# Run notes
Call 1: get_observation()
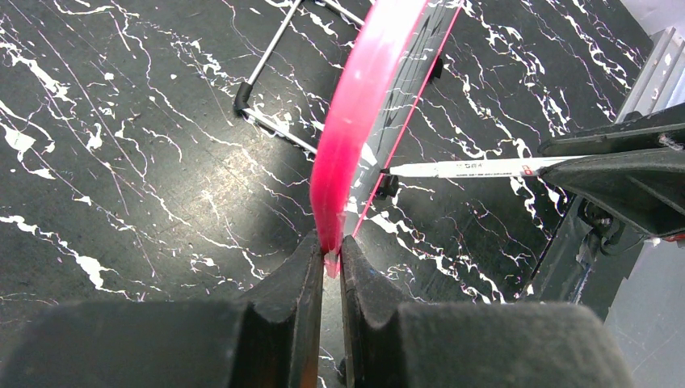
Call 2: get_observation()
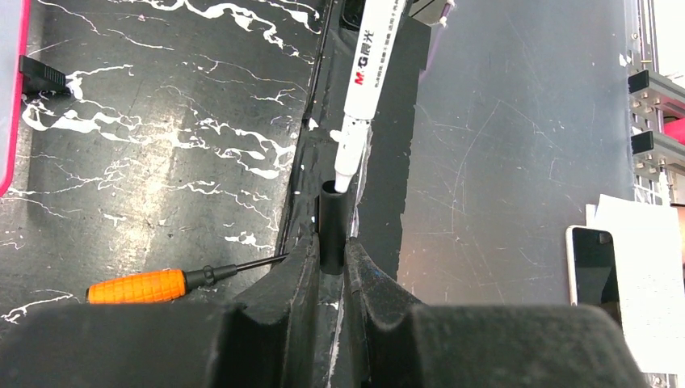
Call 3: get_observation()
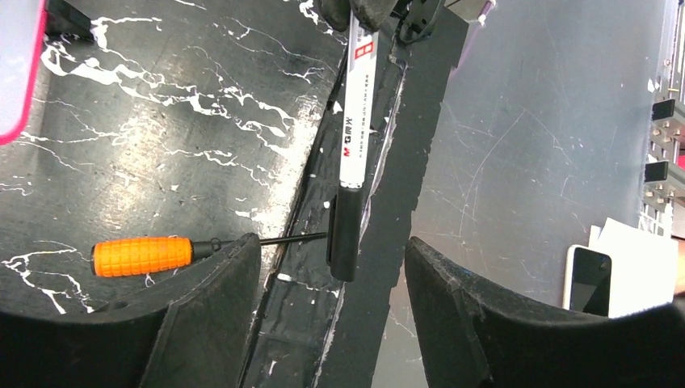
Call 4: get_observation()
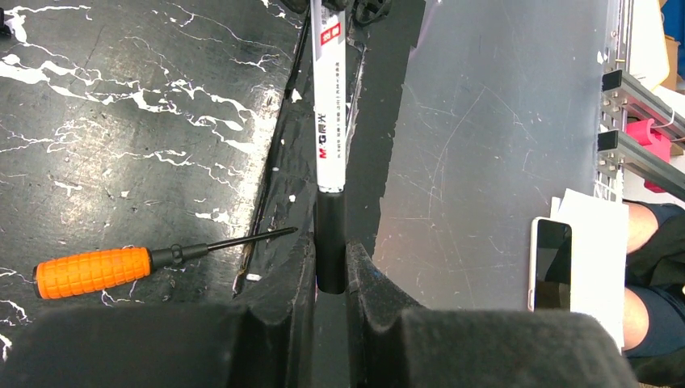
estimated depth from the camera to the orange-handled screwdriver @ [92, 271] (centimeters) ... 22.5
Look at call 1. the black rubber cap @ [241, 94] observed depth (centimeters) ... 31.2
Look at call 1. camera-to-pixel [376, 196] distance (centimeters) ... 34.7
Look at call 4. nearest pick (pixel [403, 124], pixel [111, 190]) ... pixel [111, 190]
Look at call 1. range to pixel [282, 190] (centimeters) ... 31.6
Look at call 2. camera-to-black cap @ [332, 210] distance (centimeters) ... 13.1
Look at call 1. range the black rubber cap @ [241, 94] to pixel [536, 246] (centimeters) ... 36.7
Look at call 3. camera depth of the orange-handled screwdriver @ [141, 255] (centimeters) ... 24.6
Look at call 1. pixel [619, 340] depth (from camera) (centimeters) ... 43.2
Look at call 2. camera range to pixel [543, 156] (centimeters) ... 46.2
